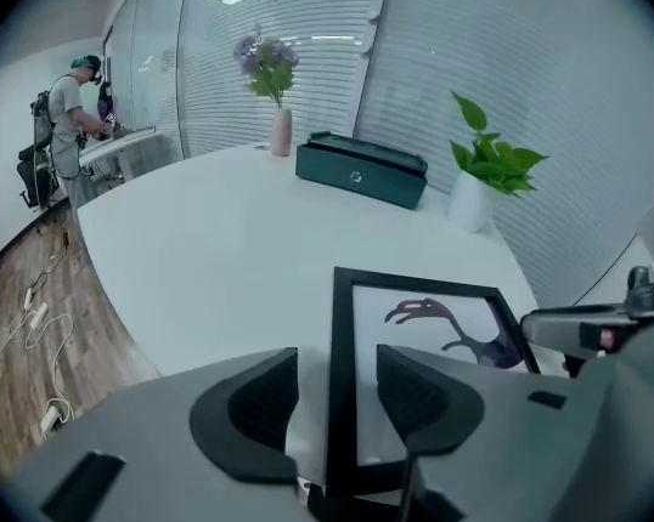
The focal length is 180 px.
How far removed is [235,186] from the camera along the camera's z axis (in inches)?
11.08

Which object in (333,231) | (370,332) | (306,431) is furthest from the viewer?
(333,231)

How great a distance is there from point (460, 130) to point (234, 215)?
0.559m

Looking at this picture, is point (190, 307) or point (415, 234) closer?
point (190, 307)

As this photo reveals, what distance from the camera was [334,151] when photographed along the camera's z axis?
1.032ft

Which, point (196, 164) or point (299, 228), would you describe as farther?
point (196, 164)

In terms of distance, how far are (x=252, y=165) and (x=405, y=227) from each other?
349 millimetres

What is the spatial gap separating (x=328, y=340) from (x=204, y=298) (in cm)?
10.1

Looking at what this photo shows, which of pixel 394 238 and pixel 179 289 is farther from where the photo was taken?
pixel 394 238

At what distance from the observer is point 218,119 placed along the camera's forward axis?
65.2 centimetres

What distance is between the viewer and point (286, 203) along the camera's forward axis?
255 millimetres

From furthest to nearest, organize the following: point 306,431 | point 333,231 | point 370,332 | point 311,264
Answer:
point 333,231
point 311,264
point 370,332
point 306,431

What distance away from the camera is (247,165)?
1.216ft

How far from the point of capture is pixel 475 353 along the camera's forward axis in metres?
0.111

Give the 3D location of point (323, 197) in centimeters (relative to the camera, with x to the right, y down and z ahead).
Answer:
(-0.6, -10.3, 28.7)

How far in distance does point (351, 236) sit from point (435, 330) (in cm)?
13.8

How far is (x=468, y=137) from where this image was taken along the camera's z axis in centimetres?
34.9

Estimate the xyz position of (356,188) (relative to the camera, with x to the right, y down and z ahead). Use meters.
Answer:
(0.053, -0.132, 0.316)

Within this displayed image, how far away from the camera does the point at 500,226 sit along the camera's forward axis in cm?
42.2

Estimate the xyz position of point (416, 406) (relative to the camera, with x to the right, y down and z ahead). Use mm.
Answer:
(35, 59, 57)

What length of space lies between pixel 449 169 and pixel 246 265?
1.827 feet

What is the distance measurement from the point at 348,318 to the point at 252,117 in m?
0.816

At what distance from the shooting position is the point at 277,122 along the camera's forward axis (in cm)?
39.5
